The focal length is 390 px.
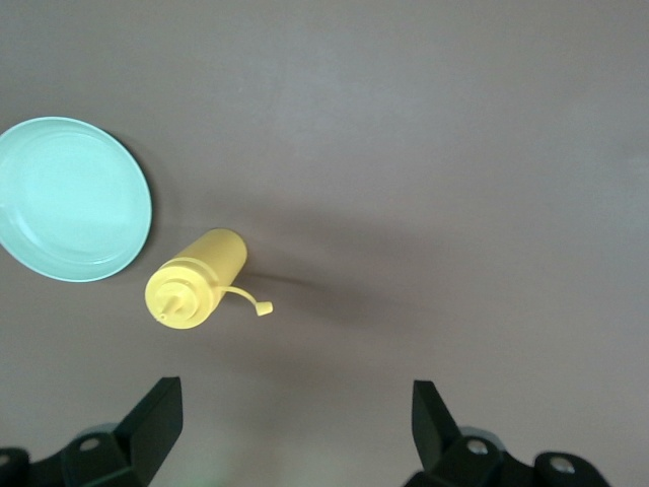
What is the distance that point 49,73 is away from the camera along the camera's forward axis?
45.5cm

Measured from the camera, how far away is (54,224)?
494mm

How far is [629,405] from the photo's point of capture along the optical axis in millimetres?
584

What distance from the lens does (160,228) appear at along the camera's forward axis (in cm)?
50.4

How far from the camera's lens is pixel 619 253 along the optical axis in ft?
1.717

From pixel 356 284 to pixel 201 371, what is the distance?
10.00 inches

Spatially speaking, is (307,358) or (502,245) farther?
(307,358)

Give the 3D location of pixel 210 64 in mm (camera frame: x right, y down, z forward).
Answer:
(-136, -212, 457)

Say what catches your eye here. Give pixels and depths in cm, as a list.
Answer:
- yellow bottle (192, 280): 34.9 cm
- mint plate (71, 198): 48.7 cm

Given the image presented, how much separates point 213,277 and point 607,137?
50.0cm

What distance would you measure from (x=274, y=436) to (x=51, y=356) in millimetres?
337

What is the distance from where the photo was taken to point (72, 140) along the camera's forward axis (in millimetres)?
466

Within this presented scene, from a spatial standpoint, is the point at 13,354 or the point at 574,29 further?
the point at 13,354

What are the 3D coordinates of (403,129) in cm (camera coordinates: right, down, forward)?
(9.3, -14.1, 47.9)

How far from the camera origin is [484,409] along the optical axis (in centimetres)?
58.1

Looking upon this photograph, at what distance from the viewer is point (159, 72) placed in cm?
45.8

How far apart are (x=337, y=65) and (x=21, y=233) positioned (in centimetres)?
44.4
